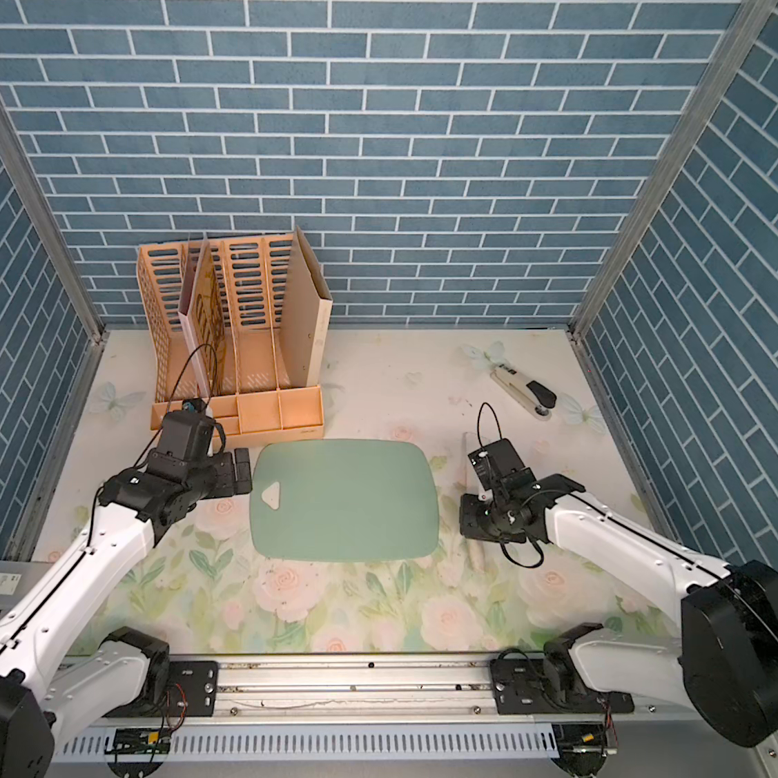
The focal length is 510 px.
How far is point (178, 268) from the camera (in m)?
0.959
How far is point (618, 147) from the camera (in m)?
0.934
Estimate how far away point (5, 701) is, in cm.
38.2
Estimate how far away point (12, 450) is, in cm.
93.5
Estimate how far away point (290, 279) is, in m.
1.073
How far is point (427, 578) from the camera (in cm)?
85.9
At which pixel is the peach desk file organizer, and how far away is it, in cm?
(240, 330), 120.6 cm
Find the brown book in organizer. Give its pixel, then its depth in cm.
(200, 304), 90.1 cm
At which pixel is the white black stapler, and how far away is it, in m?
(531, 395), 1.074 m
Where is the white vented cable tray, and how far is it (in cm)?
(79, 741), 52.1 cm
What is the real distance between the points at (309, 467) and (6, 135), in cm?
80.4
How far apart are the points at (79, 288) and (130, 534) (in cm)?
80.0
